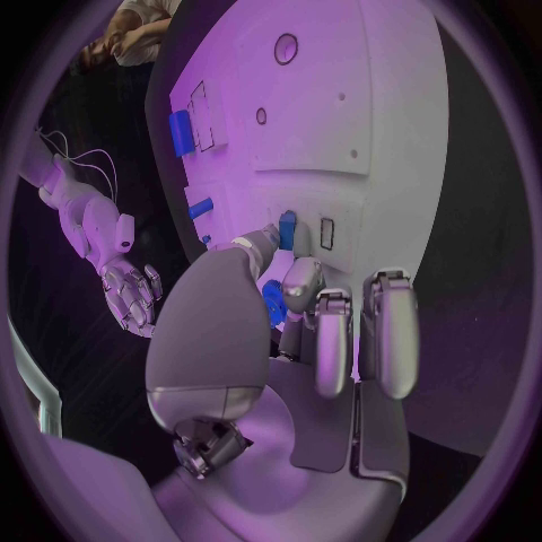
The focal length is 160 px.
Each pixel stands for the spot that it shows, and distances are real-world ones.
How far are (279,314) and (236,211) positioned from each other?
0.128 metres

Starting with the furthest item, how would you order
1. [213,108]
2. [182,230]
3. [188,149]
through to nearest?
1. [182,230]
2. [188,149]
3. [213,108]

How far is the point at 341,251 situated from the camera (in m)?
0.124

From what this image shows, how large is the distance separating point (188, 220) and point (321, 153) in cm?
35.5

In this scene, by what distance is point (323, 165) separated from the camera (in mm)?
102

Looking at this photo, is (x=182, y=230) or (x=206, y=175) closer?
(x=206, y=175)

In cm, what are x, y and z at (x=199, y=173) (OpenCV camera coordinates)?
(-12.4, -13.1, 22.3)

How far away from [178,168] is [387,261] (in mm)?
380

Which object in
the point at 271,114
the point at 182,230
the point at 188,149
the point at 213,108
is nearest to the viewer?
the point at 271,114

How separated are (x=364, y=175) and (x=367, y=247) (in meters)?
0.047

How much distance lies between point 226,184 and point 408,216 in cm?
20.3

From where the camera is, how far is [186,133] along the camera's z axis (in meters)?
0.178

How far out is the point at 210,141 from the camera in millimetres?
147

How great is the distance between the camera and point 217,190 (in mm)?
196

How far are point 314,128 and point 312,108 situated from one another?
0.040 feet

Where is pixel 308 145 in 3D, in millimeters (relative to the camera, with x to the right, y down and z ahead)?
(27, -76, 101)

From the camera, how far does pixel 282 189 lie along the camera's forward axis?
136 millimetres

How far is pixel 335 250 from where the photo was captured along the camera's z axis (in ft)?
0.417

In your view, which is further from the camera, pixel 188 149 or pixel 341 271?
pixel 188 149

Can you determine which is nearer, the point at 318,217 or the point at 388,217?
the point at 388,217

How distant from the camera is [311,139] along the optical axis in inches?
3.85

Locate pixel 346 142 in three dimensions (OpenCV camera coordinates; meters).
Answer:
(0.049, -0.070, 0.085)

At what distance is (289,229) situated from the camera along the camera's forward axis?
130mm
